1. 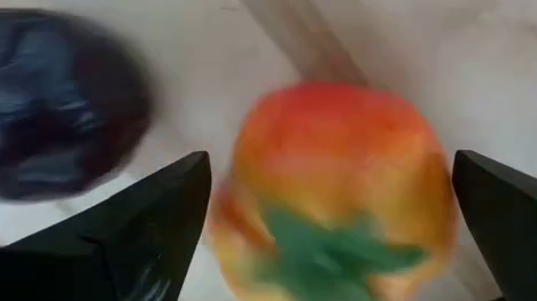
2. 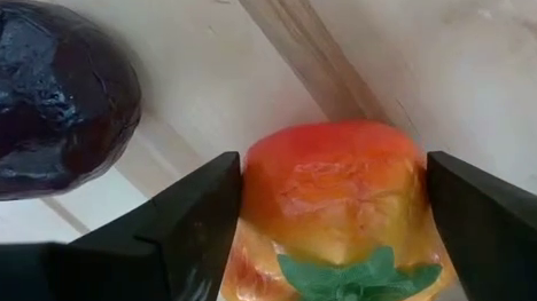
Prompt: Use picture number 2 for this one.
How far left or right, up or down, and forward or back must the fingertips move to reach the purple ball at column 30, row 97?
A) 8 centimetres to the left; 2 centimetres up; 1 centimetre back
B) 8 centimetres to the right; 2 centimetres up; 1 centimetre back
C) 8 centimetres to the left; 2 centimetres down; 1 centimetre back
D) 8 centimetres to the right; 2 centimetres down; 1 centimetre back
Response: A

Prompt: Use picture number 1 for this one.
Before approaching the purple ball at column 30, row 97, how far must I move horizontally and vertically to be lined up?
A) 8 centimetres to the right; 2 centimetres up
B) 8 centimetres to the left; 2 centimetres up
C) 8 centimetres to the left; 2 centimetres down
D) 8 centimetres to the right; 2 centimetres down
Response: B

